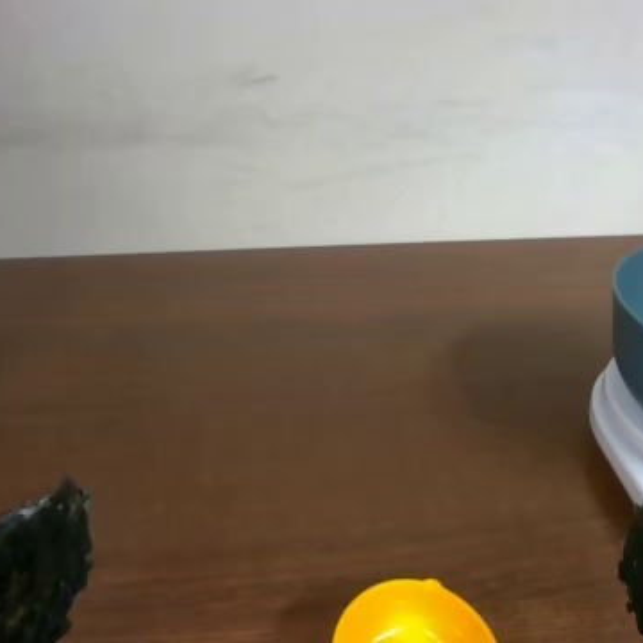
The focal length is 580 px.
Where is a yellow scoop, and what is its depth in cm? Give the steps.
Location: (408, 609)
Edges: (343, 610), (475, 610)
Apparent span = 475 - 343 = 132 px
Real span: about 5.2 cm
Distance from the camera = focal length * real span / apparent span = 580 * 5.2 / 132 = 22.8 cm
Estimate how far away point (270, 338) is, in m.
0.47
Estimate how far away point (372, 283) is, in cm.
54.9
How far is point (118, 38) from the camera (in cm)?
51.2
